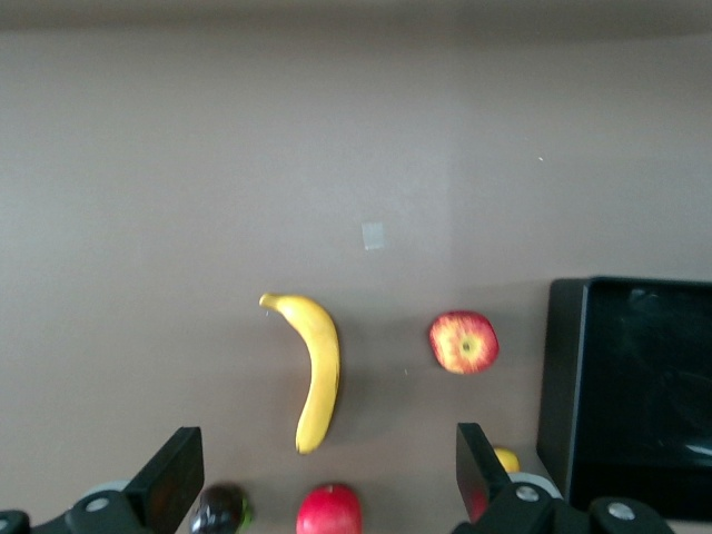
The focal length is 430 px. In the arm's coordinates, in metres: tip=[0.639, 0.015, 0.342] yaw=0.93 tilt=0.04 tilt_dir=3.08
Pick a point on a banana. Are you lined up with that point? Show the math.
Banana: at (307, 317)
Spot straight below the gripper: (357, 306)
Offset right in the picture ≈ -0.055 m
Offset up in the picture ≈ -0.008 m
Picture right, in the arm's axes = (cos(yaw), sin(yaw)) = (cos(0.93), sin(0.93)) = (0.598, 0.802)
Picture up, in the arm's axes = (-sin(yaw), cos(yaw)) = (-0.802, 0.598)
Move = offset right × picture right + offset up × picture up = -0.055 × (0.598, 0.802) + (-0.008) × (-0.802, 0.598) = (-0.026, -0.049) m
Goal = tip + move = (0.639, 0.015) + (-0.026, -0.049) = (0.613, -0.034) m
Distance to move = √((-0.026)² + (-0.049)²) = 0.055 m
Lined up (within 0.02 m)? 0.055 ≥ 0.02, so no
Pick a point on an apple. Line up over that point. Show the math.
Apple: at (463, 338)
Spot straight below the gripper: (357, 306)
Offset right in the picture ≈ 0.115 m
Offset up in the picture ≈ -0.028 m
Picture right, in the arm's axes = (cos(yaw), sin(yaw)) = (cos(0.93), sin(0.93)) = (0.598, 0.802)
Picture up, in the arm's axes = (-sin(yaw), cos(yaw)) = (-0.802, 0.598)
Move = offset right × picture right + offset up × picture up = 0.115 × (0.598, 0.802) + (-0.028) × (-0.802, 0.598) = (0.091, 0.075) m
Goal = tip + move = (0.639, 0.015) + (0.091, 0.075) = (0.730, 0.090) m
Distance to move = √(0.091² + 0.075²) = 0.118 m
Lined up before the move (within 0.02 m)? 0.118 ≥ 0.02, so no
